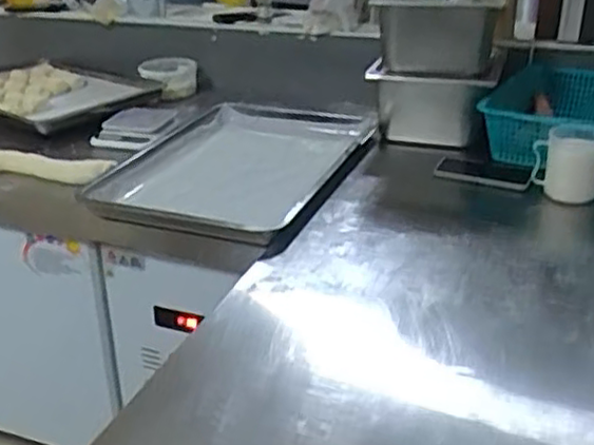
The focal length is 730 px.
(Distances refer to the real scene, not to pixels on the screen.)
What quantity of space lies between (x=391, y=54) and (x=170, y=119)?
0.521 metres

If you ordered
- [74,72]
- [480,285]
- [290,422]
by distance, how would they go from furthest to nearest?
1. [74,72]
2. [480,285]
3. [290,422]

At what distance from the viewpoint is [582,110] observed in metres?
1.439

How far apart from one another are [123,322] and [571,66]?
3.357 feet

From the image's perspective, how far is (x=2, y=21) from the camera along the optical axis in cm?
216.1

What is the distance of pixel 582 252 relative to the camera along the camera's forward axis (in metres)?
1.128

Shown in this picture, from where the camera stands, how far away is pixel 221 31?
187.3 centimetres

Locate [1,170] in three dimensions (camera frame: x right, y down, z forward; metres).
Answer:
(-0.593, -0.105, 1.453)

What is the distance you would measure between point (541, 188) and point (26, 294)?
3.221 feet

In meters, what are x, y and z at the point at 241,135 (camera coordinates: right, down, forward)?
(-0.123, -0.191, 1.600)

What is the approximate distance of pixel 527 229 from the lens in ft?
4.188

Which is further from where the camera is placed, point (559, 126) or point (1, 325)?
point (1, 325)

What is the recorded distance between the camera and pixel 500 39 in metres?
1.536

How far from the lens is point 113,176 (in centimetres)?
131.8

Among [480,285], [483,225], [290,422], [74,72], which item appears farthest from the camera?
[74,72]

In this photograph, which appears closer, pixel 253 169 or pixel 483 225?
pixel 483 225

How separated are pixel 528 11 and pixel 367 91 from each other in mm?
872

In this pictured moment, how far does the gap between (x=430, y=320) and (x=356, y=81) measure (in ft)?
2.317

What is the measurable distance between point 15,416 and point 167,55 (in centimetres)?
97.7

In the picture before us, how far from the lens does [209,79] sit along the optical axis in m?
2.019

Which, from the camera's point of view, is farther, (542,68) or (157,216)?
(542,68)

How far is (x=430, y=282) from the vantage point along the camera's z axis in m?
0.991

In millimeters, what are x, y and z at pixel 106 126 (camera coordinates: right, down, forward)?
(-417, -211, 1585)
